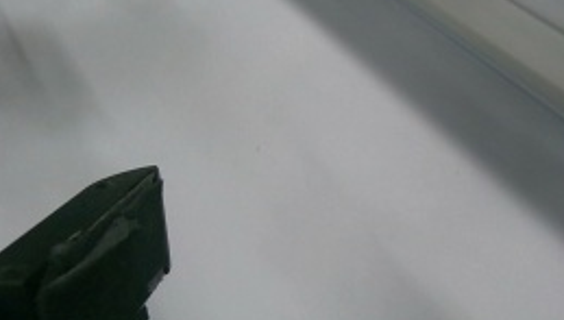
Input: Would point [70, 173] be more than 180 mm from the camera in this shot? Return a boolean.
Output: true
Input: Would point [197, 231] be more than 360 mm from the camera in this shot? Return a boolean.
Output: false
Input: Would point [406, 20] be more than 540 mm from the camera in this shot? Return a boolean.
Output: false
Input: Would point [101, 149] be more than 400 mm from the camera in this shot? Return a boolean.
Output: false
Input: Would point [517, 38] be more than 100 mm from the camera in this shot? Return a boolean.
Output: true
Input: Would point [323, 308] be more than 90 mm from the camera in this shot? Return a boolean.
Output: true
